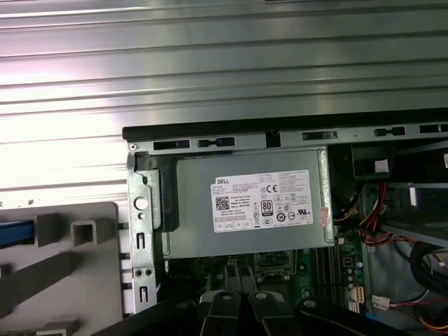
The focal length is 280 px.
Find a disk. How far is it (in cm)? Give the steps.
Location: (14, 233)
Edges: (15, 222), (18, 244)
Apparent size = sqrt((18 - 15)**2 + (244 - 222)**2) = 22 px
Physical size ~ 2.5 cm
Distance = focal length * physical size / apparent size = 280 * 2.5 / 22 = 31.8 cm
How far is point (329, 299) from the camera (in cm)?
34.7
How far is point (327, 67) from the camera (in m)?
0.385
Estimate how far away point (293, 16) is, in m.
0.388
